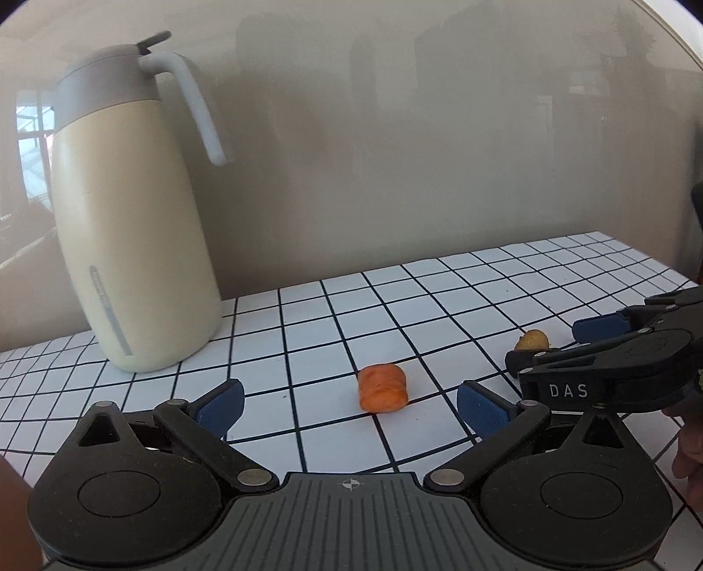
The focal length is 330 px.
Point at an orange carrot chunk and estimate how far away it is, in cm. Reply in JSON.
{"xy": [383, 388], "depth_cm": 18.2}
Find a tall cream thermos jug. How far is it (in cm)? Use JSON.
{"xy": [131, 211], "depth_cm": 19.1}
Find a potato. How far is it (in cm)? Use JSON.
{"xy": [532, 340], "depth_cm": 20.7}
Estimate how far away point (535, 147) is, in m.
0.374
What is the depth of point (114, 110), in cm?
15.8
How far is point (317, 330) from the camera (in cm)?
27.8
